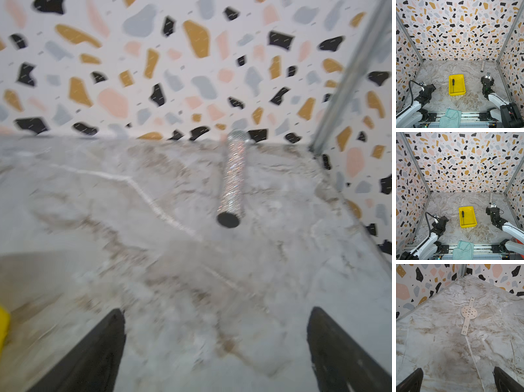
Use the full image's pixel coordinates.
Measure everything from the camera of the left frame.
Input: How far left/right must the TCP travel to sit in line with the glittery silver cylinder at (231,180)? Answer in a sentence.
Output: The side offset from the fingertips to the glittery silver cylinder at (231,180) works out to 3.0 centimetres to the right.
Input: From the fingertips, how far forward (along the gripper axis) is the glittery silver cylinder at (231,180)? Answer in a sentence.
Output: The glittery silver cylinder at (231,180) lies ahead of the gripper tips, along the gripper axis, by 28.7 centimetres.
